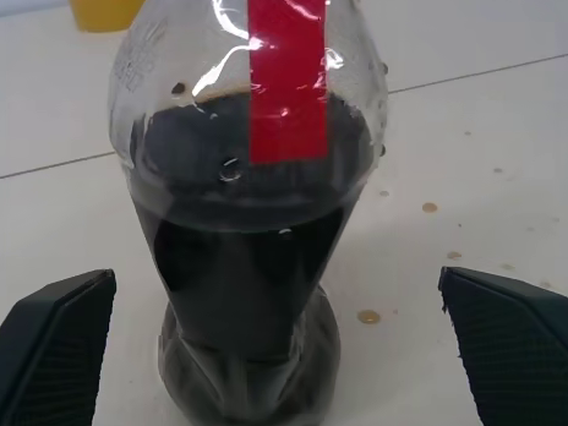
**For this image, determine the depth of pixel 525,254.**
Its depth is about 19.8 cm.

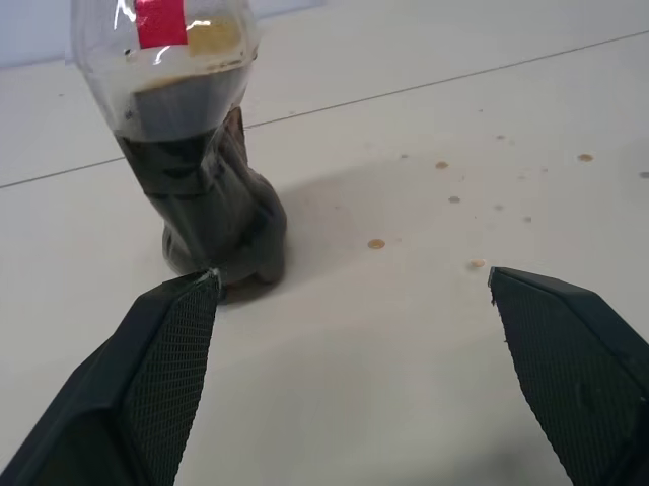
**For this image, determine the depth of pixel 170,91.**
Its depth is about 10.6 cm.

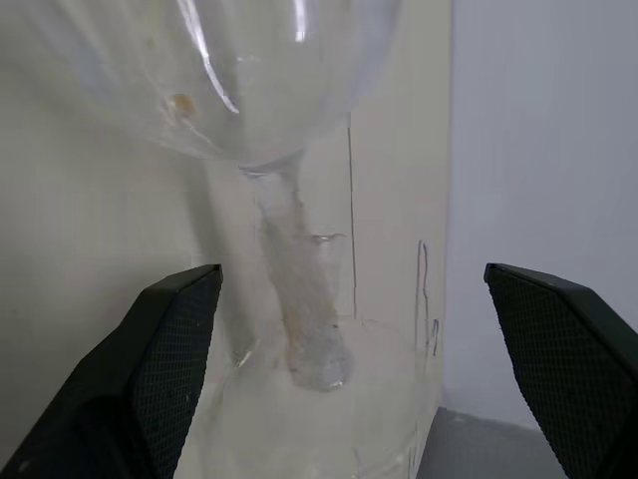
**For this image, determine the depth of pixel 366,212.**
Its depth is about 26.8 cm.

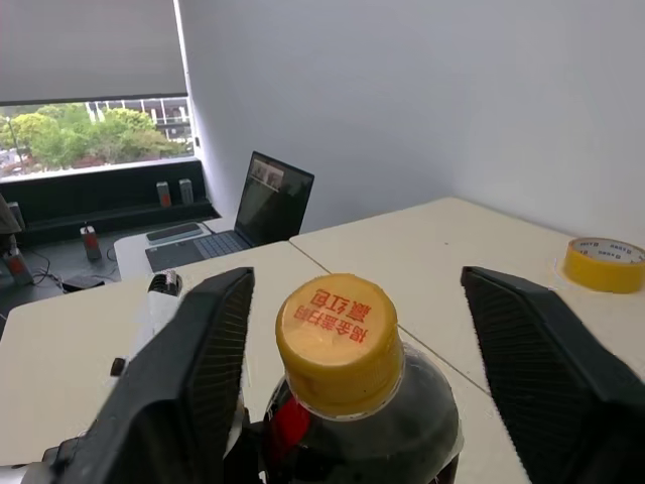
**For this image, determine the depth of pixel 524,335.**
Its depth is about 7.3 cm.

